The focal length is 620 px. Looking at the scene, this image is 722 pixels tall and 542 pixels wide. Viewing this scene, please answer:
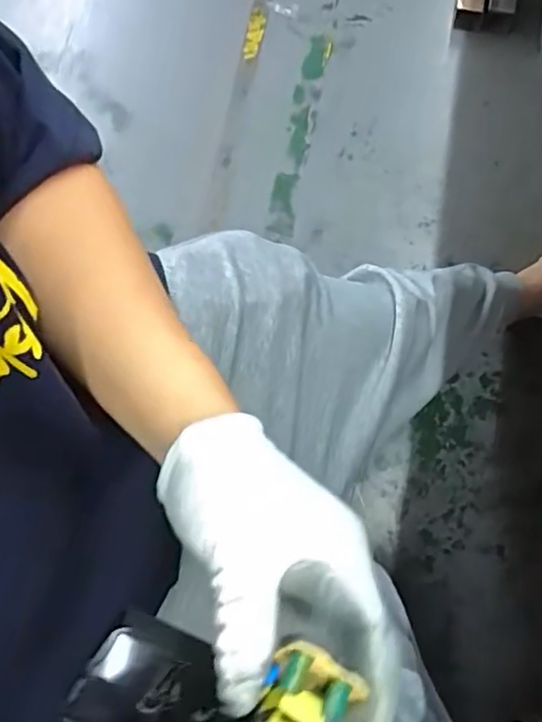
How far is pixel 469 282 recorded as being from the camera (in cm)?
79.1

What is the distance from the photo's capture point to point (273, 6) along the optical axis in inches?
44.95

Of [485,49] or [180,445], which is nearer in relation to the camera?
[180,445]

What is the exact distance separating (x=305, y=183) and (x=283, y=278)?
60.3cm

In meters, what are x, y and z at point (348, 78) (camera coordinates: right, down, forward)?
(0.151, -0.535, 1.164)

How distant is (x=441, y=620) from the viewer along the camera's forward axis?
34.71 inches

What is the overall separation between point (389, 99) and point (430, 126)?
0.322 ft

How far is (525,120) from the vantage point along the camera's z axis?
107.6 cm

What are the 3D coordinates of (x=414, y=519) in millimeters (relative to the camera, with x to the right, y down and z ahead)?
(223, 245, 924)

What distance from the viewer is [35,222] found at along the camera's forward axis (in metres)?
0.320

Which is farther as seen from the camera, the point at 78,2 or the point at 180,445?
the point at 78,2

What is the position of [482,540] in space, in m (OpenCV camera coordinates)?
(0.326, 0.276, 0.902)

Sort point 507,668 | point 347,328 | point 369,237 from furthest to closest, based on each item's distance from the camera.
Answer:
point 369,237
point 507,668
point 347,328

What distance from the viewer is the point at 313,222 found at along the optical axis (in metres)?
1.059

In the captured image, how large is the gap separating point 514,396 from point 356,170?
481 millimetres

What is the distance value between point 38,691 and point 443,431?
0.736 meters

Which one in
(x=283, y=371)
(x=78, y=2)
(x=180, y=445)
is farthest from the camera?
(x=78, y=2)

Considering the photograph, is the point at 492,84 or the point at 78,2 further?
the point at 78,2

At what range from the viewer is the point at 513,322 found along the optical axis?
2.983ft

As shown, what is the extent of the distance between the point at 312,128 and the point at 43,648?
94.7 cm

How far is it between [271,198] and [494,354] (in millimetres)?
464

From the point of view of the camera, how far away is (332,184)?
1072mm

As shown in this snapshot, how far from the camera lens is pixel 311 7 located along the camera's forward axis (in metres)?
1.167
